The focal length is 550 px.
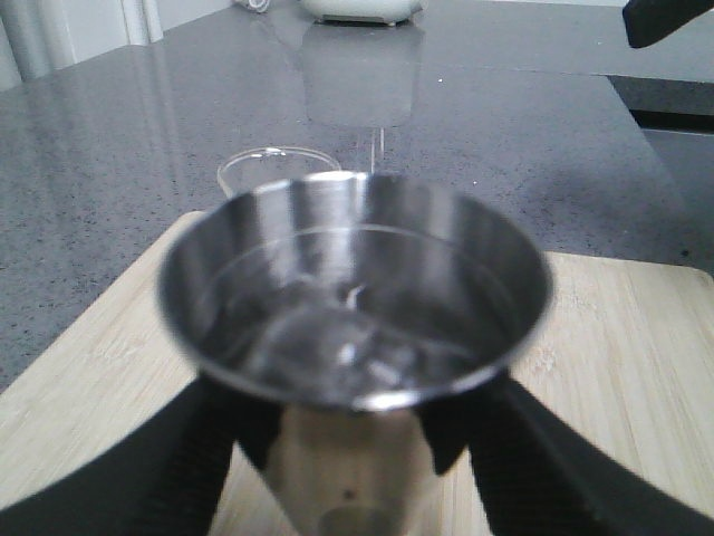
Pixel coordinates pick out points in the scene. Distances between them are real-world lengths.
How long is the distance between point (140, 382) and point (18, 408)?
3.9 centimetres

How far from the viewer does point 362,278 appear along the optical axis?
0.120 m

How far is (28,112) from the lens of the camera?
513mm

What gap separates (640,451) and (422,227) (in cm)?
12.8

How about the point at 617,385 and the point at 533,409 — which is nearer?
the point at 533,409

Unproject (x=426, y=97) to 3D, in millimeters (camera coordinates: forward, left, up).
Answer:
(582, -73, 156)

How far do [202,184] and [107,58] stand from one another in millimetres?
404

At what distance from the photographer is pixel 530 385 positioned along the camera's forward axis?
0.205 meters

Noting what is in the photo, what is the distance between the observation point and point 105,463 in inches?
2.92

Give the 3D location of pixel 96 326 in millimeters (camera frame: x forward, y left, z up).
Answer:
(230, 108, -33)

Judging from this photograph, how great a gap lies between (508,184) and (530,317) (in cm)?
32.1

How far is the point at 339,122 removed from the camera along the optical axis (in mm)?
511

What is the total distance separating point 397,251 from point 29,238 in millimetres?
288

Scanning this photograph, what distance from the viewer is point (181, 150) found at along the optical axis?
1.459 ft

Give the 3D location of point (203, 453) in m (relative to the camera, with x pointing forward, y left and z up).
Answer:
(0.089, 0.025, -0.034)

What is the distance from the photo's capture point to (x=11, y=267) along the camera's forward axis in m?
0.298

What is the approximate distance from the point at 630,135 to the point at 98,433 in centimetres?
48.1

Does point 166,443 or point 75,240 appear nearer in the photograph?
point 166,443

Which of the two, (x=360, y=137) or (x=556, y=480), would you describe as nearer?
(x=556, y=480)

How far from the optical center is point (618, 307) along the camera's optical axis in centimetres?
24.7

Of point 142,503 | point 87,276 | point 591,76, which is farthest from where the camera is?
point 591,76

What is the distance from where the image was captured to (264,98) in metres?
0.567

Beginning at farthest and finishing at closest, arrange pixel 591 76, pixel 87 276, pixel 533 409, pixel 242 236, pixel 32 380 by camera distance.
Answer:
1. pixel 591 76
2. pixel 87 276
3. pixel 32 380
4. pixel 242 236
5. pixel 533 409
